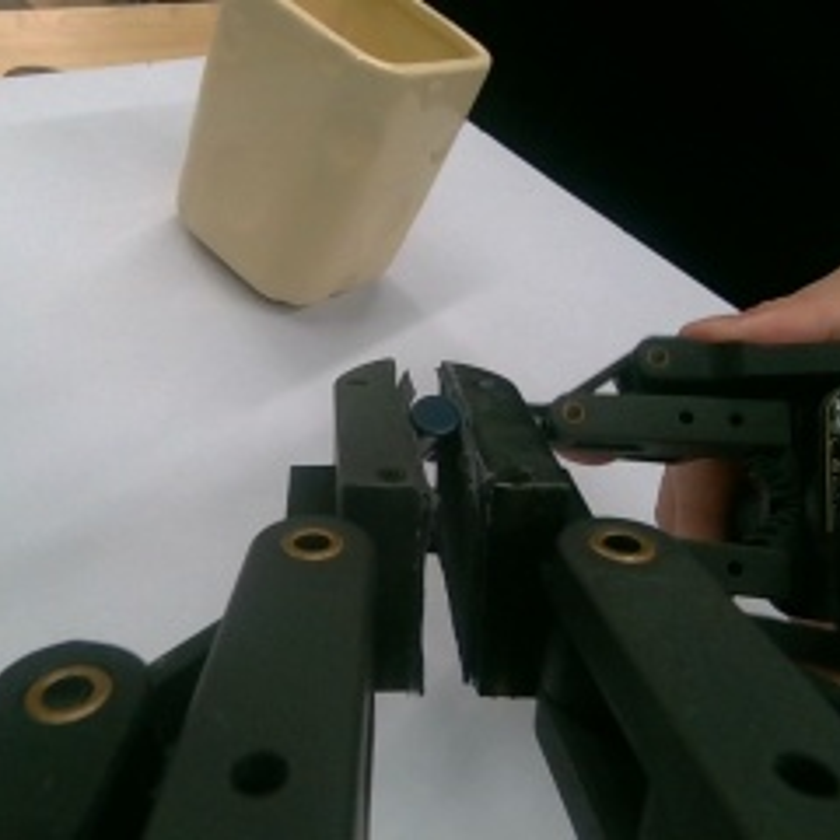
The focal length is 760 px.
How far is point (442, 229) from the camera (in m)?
0.412
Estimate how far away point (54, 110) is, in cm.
35.9
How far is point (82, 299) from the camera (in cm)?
28.3
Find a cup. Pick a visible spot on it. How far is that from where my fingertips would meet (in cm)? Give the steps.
Where the fingertips would meet: at (412, 463), depth ≈ 11.2 cm
Cup: at (327, 141), depth ≈ 26.1 cm
Forward = object depth − fingertip depth = 26.1 − 11.2 = 14.9 cm
Right of the fingertips ≈ -1.5 cm
Down from the fingertips ≈ -10.2 cm
Straight-line distance = √(forward² + right² + down²) = √(14.9² + (-1.5)² + (-10.2)²) = 18.1 cm
